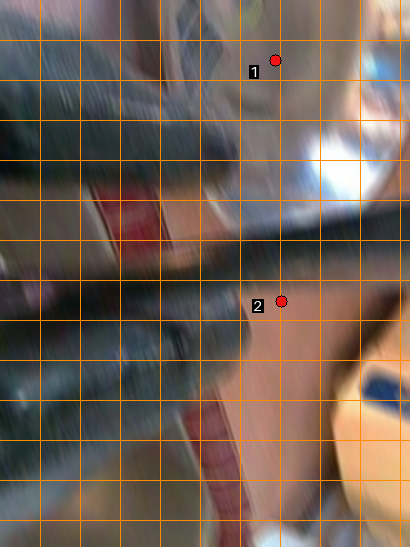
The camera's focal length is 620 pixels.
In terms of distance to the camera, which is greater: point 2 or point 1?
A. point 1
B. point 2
B. point 2
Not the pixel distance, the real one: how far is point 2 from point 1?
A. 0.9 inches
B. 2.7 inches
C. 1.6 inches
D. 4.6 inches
D. 4.6 inches
